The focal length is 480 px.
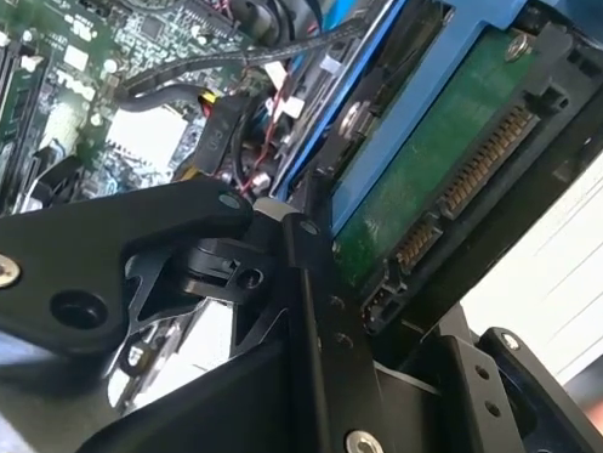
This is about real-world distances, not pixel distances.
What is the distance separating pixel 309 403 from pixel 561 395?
6.5 centimetres

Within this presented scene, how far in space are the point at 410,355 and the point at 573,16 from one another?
0.257 feet

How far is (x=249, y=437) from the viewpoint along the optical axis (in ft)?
0.222

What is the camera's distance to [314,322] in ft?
0.276

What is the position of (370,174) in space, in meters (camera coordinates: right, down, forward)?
(0.019, -0.014, 0.130)

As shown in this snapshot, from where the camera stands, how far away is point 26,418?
64 millimetres

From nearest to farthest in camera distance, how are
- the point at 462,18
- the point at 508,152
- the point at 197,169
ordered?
1. the point at 508,152
2. the point at 462,18
3. the point at 197,169

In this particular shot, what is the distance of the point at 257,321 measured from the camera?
0.104 m

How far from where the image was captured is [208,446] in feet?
0.210

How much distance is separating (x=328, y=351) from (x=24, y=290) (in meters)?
0.045

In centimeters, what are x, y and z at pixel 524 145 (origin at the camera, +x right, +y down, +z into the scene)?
(4.2, -1.5, 8.7)

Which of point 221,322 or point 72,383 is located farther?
point 221,322

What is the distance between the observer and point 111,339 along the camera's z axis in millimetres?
68

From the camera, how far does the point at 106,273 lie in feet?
0.250

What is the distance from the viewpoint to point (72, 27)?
1.058 feet

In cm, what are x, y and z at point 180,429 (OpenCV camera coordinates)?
(-1.6, 2.7, 6.4)

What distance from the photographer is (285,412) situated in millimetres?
74

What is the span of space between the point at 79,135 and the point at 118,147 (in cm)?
3.0

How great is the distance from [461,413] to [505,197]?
1.63 inches

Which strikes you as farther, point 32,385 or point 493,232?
point 493,232

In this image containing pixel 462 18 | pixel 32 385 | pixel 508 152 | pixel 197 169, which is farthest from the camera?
pixel 197 169

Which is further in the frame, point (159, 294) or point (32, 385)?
point (159, 294)

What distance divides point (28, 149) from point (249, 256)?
322mm
